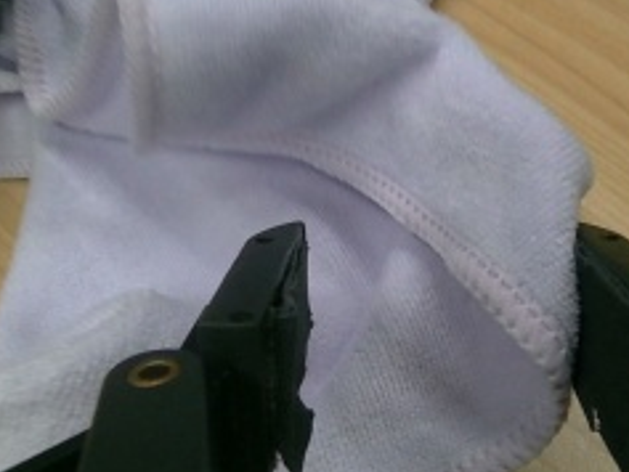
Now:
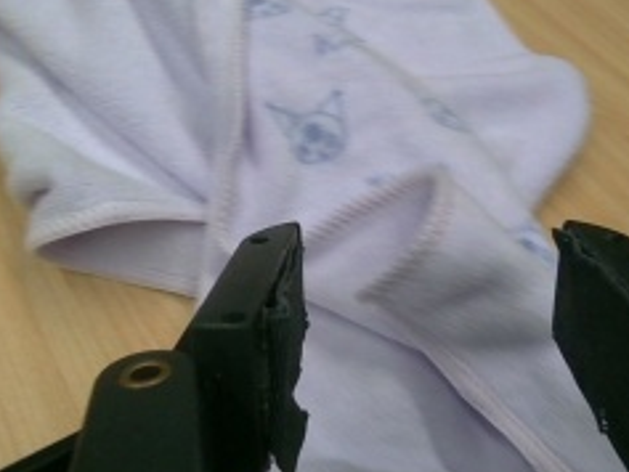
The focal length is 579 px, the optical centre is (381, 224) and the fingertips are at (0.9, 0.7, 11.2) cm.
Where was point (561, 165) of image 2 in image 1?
out of view
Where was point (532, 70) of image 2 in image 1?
out of view
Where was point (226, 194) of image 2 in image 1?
[34, 53]
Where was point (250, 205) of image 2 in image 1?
[64, 56]
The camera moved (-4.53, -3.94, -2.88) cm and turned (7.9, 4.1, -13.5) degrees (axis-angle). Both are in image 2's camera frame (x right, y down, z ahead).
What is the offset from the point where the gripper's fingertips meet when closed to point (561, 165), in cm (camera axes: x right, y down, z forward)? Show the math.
Same point in image 1: out of view, so can't triangulate
Depth by eye ~ 25.0 cm
Right of the camera = (x - centre x) * depth / focal length = (561 - 381) * 25.0 / 579 = 7.8 cm
Down from the camera = (y - centre y) * depth / focal length = (165 - 224) * 25.0 / 579 = -2.5 cm
Offset = (right, down, depth) - fingertips = (7.8, -2.5, 25.0) - (0.9, 0.7, 11.2) = (6.9, -3.2, 13.8) cm
Between the fingers? no
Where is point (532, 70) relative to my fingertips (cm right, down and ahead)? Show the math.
Same point in image 1: out of view, so can't triangulate
Depth by eye ~ 27.0 cm
Right of the camera = (x - centre x) * depth / focal length = (532 - 381) * 27.0 / 579 = 7.0 cm
Down from the camera = (y - centre y) * depth / focal length = (70 - 224) * 27.0 / 579 = -7.2 cm
Offset = (right, down, depth) - fingertips = (7.0, -7.2, 27.0) - (0.9, 0.7, 11.2) = (6.1, -7.9, 15.8) cm
Between the fingers? no
